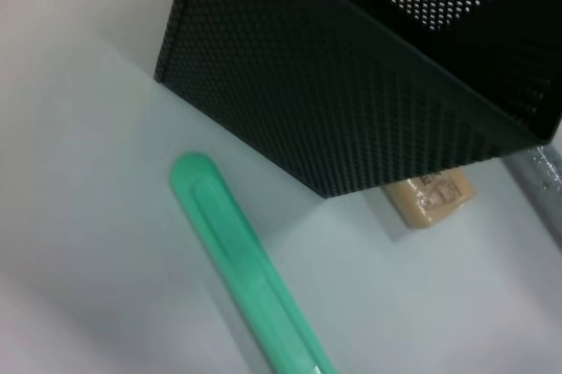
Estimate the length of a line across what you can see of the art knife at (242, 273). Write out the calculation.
Real size ~ 1.6 cm
Edge pixels: (224, 284), (269, 259)
Size in pixels = sqrt((269 - 224)**2 + (284 - 259)**2) = 51 px
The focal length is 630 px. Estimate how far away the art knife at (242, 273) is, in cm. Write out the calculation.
Distance from the camera = focal length * real size / size in pixels = 630 * 1.6 / 51 = 19.8 cm
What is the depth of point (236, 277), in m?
0.20
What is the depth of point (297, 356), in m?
0.20
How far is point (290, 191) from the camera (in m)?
0.21
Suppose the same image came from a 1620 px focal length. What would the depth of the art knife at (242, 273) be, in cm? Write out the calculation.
Distance from the camera = focal length * real size / size in pixels = 1620 * 1.6 / 51 = 50.8 cm
